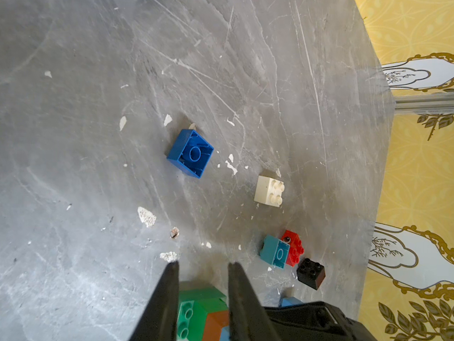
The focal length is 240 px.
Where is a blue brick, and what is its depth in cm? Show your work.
Position in the image: (190, 154)
Endpoints: (174, 143), (207, 161)
Size in pixels = √((207 - 174)² + (161 - 143)²) = 38 px
Real size ≈ 3.6 cm
Depth = focal length · real size / size in pixels = 240 · 3.6 / 38 = 22.7 cm
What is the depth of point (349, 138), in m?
0.510
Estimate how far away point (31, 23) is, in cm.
15.7
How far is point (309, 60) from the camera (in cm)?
39.1
